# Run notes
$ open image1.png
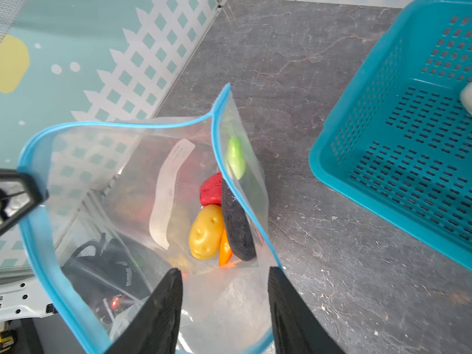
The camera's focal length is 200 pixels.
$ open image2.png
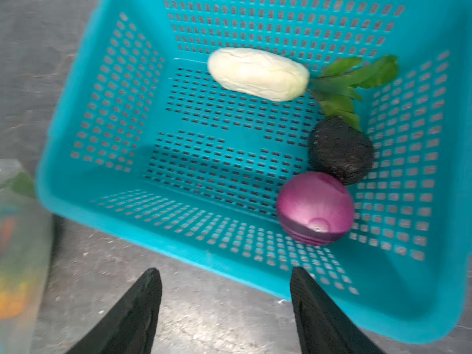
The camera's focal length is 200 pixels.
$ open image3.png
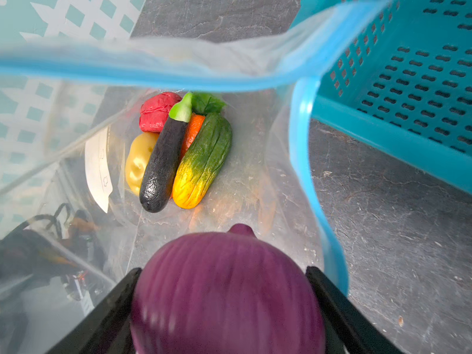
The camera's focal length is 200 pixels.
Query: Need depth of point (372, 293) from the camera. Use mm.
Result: Roughly 188 mm.
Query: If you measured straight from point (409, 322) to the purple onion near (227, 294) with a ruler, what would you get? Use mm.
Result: Roughly 200 mm.
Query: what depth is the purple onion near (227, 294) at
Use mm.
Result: Roughly 60 mm.
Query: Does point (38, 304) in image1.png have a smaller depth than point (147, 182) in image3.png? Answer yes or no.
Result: No.
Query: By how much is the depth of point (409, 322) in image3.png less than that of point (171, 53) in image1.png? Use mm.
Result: 433 mm.
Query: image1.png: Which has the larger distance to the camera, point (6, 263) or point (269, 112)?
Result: Point (6, 263).
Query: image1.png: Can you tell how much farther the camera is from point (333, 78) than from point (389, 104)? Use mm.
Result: Roughly 52 mm.
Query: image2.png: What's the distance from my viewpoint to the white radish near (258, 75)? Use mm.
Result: Roughly 233 mm.
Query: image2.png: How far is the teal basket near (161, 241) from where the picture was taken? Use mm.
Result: Roughly 161 mm.
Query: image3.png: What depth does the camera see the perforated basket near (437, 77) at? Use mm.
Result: Roughly 181 mm.
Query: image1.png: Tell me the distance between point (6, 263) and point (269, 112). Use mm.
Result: Roughly 818 mm.
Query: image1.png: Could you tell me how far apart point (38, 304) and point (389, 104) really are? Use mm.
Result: Roughly 646 mm.
